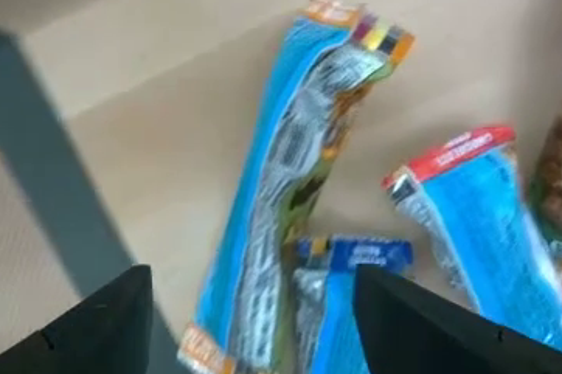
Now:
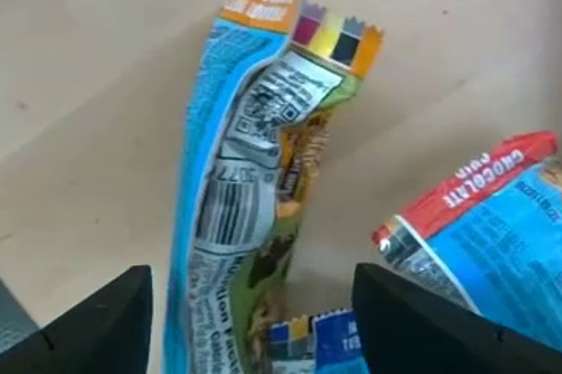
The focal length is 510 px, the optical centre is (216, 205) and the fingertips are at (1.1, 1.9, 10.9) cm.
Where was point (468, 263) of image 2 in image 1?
[446, 203]
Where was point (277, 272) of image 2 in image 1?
[307, 203]
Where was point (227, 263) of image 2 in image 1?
[283, 181]
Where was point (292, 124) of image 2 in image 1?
[345, 90]
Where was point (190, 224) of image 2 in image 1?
[265, 148]
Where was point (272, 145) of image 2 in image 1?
[330, 102]
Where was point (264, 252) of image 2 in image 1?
[303, 185]
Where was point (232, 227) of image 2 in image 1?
[293, 155]
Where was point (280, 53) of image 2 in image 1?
[344, 42]
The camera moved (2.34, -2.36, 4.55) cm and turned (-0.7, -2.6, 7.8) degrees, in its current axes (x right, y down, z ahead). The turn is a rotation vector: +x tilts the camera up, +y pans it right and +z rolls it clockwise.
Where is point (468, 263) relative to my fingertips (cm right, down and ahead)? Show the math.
Match in image 1: (446, 203)
Lens distortion: small
With the camera's turn undone = (446, 203) rotated by (0.7, 2.6, -7.8) degrees = (472, 163)
Parallax in y = 163 - 263 = -100 px
Pixels from centre = 163 - 205 = -42 px
Depth = (focal length · move down - pixels from centre · move ahead) / parallax = (510 · (-2.36) - (-42) · 4.55) / (-100) = (-1203.6 - (-191.1)) / (-100) = -1012.5 / (-100) = 10.1 cm
Right of the camera = (x - centre x) · depth / focal length = (468 - 216) · 10.1 / 510 = 5.0 cm
Down from the camera = (y - centre y) · depth / focal length = (263 - 205) · 10.1 / 510 = 1.1 cm
Offset = (right, down, depth) - fingertips = (5.0, 1.1, 10.1) - (1.1, 1.9, 10.9) = (3.9, -0.8, -0.8) cm
Between the fingers? maybe
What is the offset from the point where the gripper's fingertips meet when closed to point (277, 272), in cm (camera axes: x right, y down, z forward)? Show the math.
Match in image 1: (307, 203)
Lens distortion: small
With the camera's turn undone = (307, 203) rotated by (0.7, 2.6, -7.8) degrees = (329, 183)
Parallax in y = 183 - 272 = -89 px
Pixels from centre = 183 - 205 = -22 px
Depth = (focal length · move down - pixels from centre · move ahead) / parallax = (510 · (-2.36) - (-22) · 4.55) / (-89) = (-1203.6 - (-100.1)) / (-89) = -1103.5 / (-89) = 12.4 cm
Right of the camera = (x - centre x) · depth / focal length = (277 - 216) · 12.4 / 510 = 1.5 cm
Down from the camera = (y - centre y) · depth / focal length = (272 - 205) · 12.4 / 510 = 1.6 cm
Offset = (right, down, depth) - fingertips = (1.5, 1.6, 12.4) - (1.1, 1.9, 10.9) = (0.4, -0.3, 1.5) cm
Between the fingers? maybe
